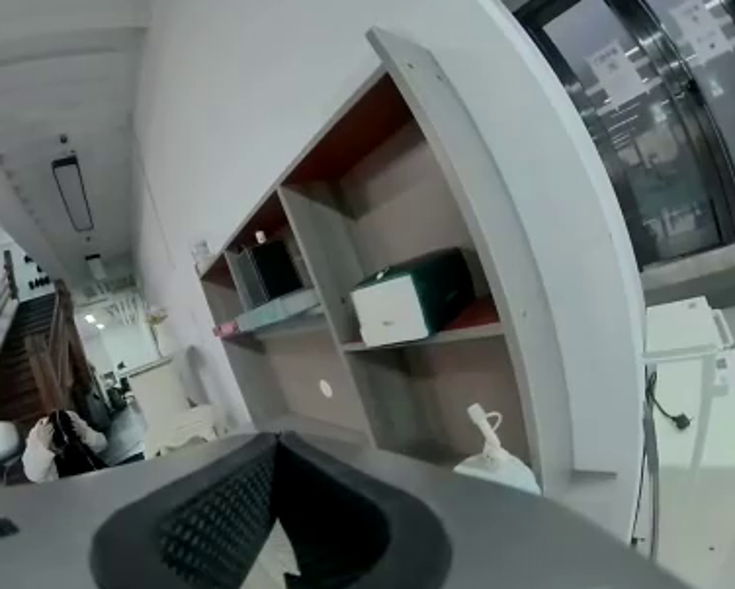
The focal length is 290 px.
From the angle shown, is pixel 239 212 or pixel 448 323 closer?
pixel 448 323

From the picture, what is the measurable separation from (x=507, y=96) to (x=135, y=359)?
4.81m

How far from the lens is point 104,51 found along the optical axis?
0.98 meters

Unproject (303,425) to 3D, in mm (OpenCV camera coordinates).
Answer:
(-173, 393, 829)

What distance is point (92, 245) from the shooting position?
9.421ft

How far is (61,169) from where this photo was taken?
3.979 ft

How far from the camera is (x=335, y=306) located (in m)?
0.45

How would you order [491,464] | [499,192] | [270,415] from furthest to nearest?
[270,415] → [499,192] → [491,464]

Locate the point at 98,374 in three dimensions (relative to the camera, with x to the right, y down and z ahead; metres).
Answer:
(-3.735, 1.220, 3.003)

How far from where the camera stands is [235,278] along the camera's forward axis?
2.146 feet

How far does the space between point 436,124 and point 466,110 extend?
119 mm

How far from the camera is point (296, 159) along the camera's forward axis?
38.9 centimetres

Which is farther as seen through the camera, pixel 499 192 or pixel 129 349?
pixel 129 349

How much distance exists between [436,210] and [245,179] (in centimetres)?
57.3

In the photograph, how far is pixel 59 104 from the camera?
3.446 feet

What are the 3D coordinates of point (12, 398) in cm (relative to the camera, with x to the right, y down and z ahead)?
(-403.4, 133.1, 176.7)

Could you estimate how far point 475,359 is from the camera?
0.46m

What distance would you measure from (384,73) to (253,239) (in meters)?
0.48

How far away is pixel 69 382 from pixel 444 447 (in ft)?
12.17

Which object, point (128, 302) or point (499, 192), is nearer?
point (499, 192)

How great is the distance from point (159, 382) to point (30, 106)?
2.07 meters

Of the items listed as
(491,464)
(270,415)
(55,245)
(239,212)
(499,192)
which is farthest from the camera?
(55,245)

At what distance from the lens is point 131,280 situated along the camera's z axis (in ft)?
11.37
